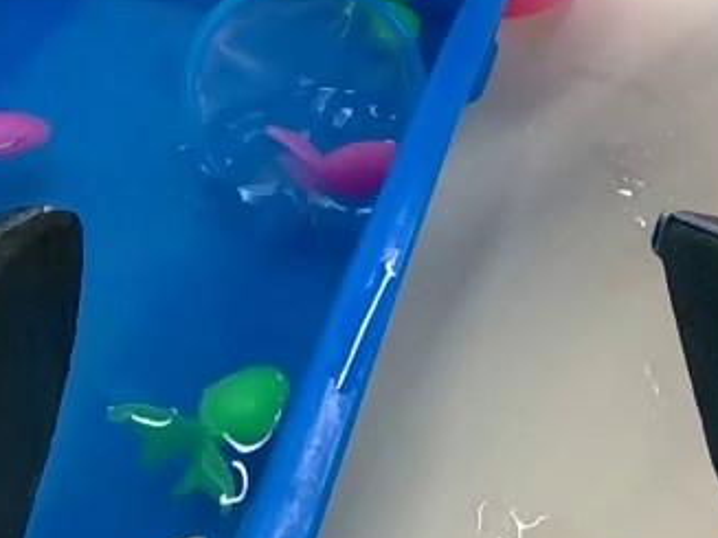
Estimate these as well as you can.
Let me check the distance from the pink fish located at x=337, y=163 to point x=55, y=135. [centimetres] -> ~9.2 cm
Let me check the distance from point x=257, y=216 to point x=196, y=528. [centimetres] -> ~9.8 cm
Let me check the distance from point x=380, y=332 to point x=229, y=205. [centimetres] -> ~10.6 cm
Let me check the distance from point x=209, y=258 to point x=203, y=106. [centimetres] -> ~5.0 cm
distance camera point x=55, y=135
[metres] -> ~0.271 m
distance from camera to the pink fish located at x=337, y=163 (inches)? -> ~10.1 in
